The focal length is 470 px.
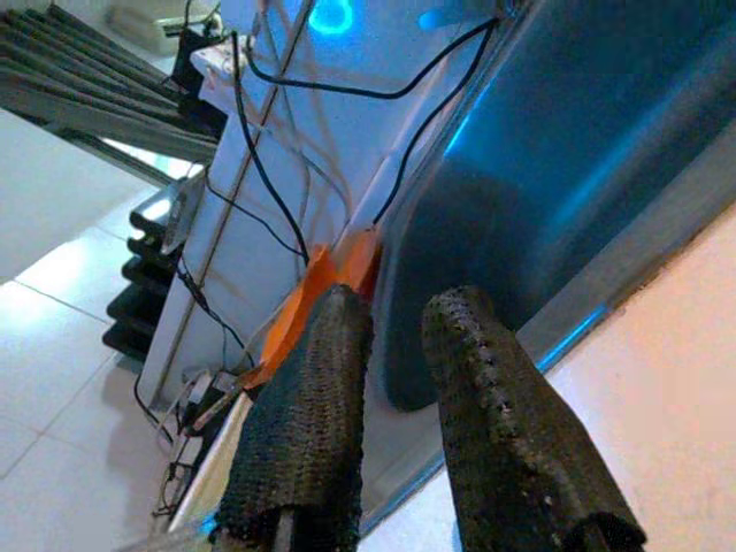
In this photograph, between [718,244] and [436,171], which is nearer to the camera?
[718,244]

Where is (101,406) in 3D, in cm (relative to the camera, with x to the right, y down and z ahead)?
(-51.2, 26.4, 88.0)

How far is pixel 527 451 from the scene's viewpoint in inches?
2.32

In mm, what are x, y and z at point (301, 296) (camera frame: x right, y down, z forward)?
(-68, 27, 475)

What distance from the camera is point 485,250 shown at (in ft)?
1.587

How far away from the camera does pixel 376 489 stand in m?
0.218

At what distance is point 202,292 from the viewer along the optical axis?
0.743 metres

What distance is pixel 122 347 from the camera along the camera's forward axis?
89.5cm

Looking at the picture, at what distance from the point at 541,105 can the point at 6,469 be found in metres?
0.964

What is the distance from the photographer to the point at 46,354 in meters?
0.903

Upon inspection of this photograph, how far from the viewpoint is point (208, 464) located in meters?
0.343

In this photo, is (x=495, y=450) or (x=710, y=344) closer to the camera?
(x=495, y=450)

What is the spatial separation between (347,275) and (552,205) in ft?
0.763

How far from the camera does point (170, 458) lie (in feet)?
2.670

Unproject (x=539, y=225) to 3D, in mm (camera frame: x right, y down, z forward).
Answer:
(180, -46, 480)

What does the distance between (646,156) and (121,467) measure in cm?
93.2

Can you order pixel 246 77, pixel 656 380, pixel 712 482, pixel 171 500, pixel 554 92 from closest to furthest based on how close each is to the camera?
pixel 712 482 < pixel 656 380 < pixel 554 92 < pixel 246 77 < pixel 171 500

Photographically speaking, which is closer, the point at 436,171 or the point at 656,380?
the point at 656,380

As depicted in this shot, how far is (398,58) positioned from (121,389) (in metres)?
0.815

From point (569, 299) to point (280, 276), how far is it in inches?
22.74

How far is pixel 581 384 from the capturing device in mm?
130

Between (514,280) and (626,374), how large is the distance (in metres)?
0.372

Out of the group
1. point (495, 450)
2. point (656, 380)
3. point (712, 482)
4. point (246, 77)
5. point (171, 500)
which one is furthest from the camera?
point (171, 500)
